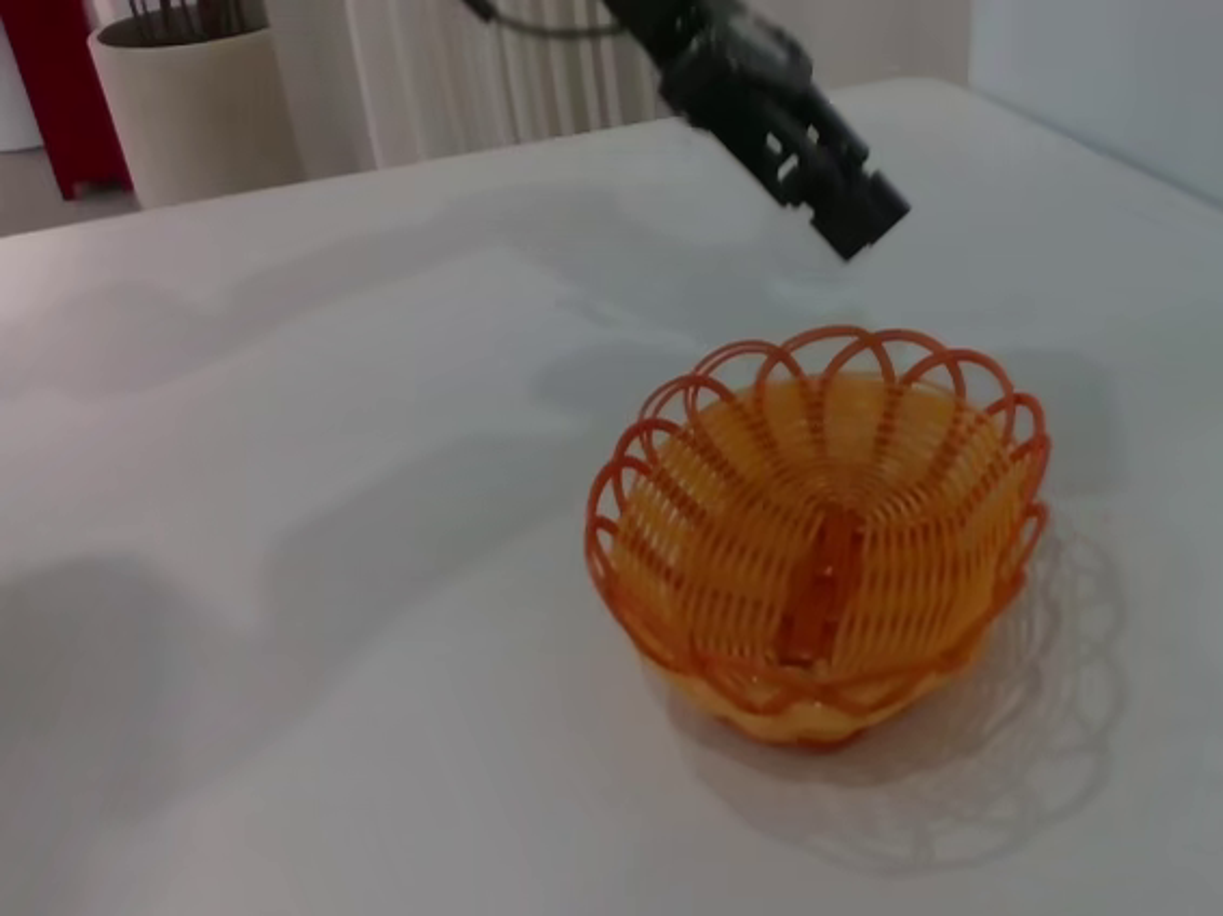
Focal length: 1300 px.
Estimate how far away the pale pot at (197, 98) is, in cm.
161.0
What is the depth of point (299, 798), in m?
0.341
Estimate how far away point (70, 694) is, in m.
0.384
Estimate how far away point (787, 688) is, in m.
0.321
